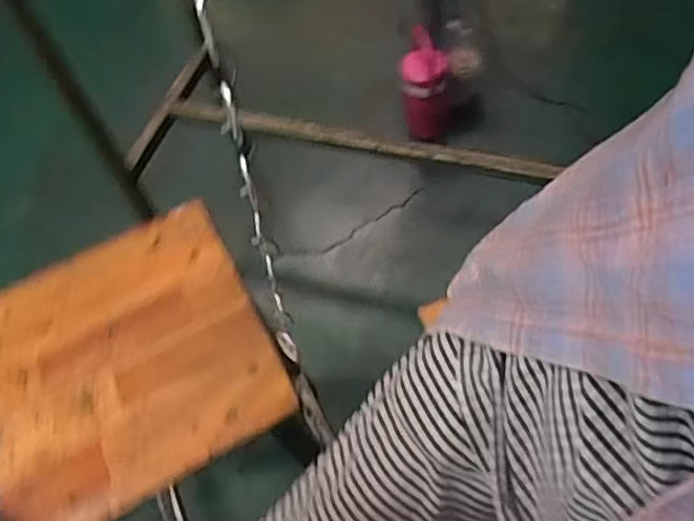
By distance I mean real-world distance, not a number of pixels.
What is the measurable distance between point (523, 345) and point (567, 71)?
56.07 inches

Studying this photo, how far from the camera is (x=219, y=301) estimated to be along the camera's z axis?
74.7 cm

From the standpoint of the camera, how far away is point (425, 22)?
150.9cm

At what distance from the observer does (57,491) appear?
2.191 ft

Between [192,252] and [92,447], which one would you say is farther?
[192,252]

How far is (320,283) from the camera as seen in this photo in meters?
1.465

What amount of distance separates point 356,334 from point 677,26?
46.60 inches

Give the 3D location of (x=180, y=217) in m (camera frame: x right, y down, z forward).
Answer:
(-0.201, -0.053, 0.817)

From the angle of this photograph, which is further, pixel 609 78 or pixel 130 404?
pixel 609 78

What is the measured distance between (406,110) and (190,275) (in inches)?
38.59

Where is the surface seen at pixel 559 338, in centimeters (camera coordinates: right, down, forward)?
(13.6, 5.0, 41.8)

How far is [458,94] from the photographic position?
5.291 ft

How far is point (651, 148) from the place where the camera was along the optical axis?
0.302 metres

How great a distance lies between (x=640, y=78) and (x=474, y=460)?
149.7 cm

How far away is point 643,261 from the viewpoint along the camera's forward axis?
0.302m

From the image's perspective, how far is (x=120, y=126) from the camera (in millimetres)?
1849

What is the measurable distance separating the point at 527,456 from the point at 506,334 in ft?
0.292

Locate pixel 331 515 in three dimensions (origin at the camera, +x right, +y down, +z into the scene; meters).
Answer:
(-0.012, 0.207, 0.560)

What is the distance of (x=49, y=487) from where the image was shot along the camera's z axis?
67.0cm

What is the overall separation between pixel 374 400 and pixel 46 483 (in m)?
0.333

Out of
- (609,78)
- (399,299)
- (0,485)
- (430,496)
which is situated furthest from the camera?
(609,78)

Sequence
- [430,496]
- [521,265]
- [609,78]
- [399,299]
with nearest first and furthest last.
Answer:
[521,265] → [430,496] → [399,299] → [609,78]
